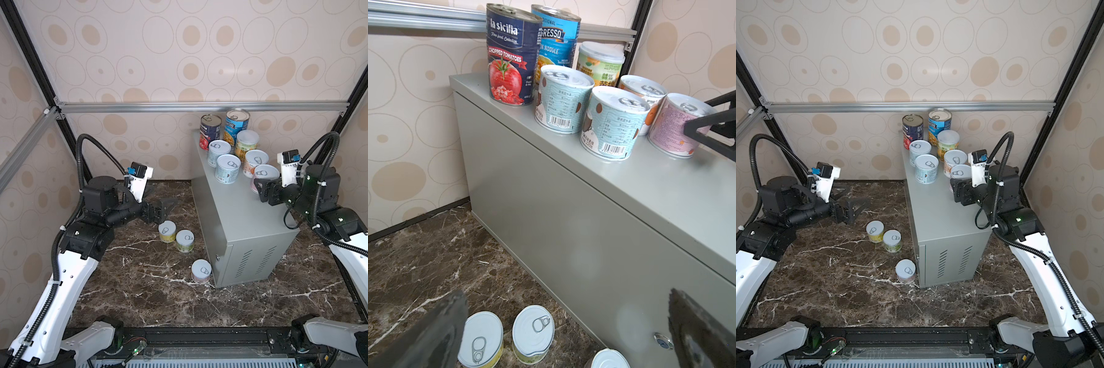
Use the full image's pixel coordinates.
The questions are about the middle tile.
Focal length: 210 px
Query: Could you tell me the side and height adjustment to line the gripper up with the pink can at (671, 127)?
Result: right: 14.9 cm, then up: 2.4 cm
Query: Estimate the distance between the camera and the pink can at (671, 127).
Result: ~29.0 cm
